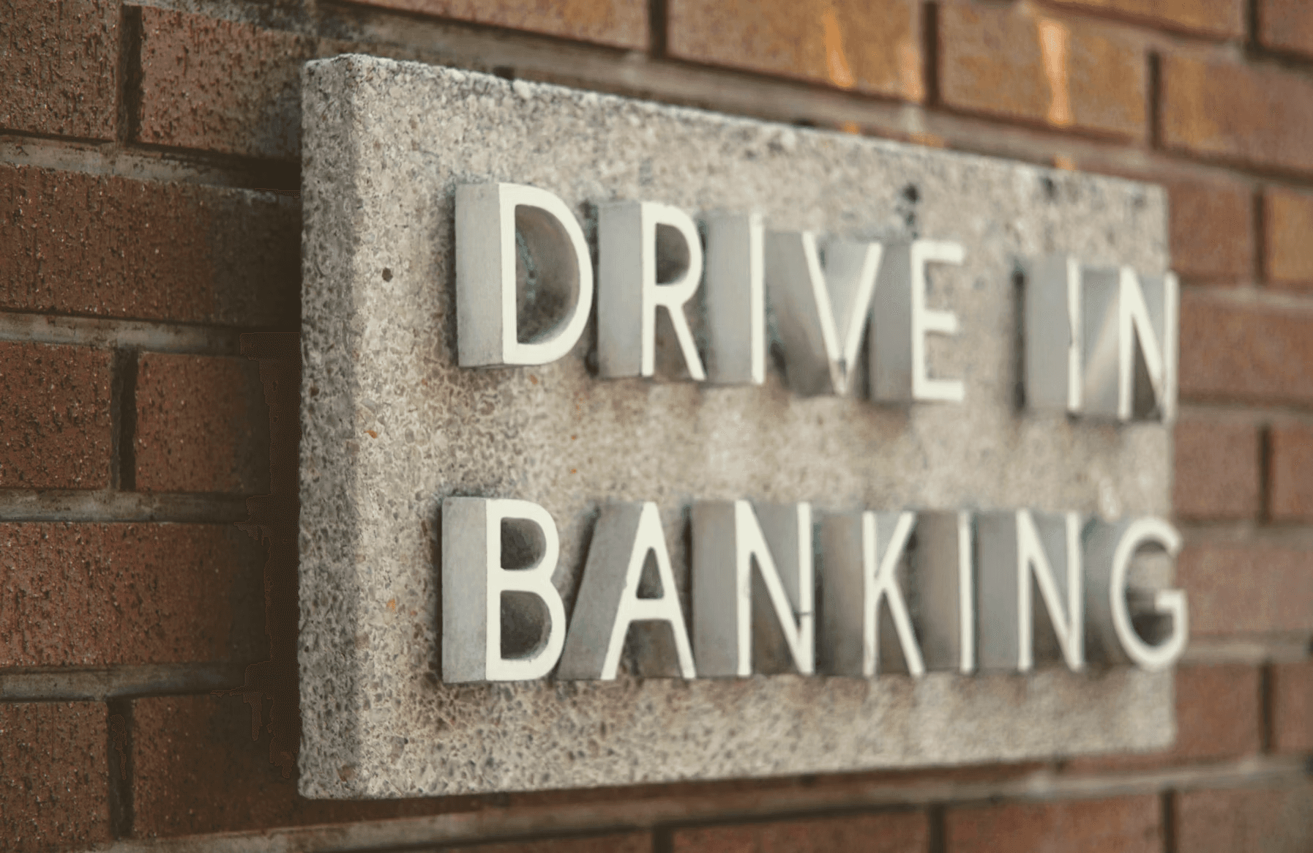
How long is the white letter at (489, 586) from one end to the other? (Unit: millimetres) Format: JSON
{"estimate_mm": 72}

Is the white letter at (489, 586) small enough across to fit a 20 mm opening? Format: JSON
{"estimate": false}

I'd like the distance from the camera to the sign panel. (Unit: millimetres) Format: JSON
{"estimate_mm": 1064}

